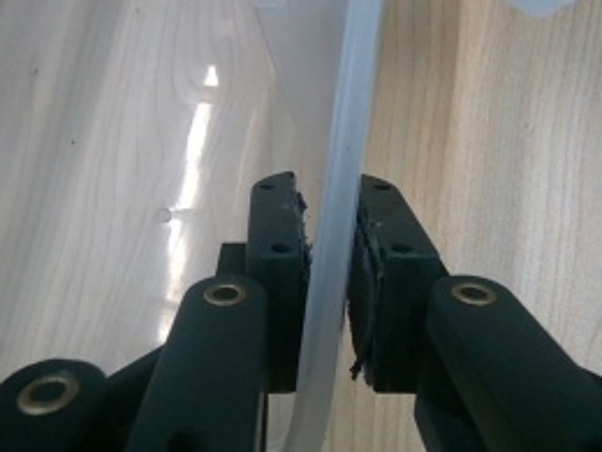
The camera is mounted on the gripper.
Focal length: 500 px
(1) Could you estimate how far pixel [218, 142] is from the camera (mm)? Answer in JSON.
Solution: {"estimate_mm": 188}
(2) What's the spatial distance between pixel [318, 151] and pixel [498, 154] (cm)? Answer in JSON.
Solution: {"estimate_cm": 6.1}
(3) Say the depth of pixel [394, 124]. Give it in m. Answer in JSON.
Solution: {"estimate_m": 0.180}
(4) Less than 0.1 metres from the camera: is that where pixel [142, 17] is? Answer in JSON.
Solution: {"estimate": false}
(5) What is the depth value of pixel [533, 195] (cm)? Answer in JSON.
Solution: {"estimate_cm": 16.7}
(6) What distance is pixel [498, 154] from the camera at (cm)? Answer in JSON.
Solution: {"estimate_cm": 17.2}
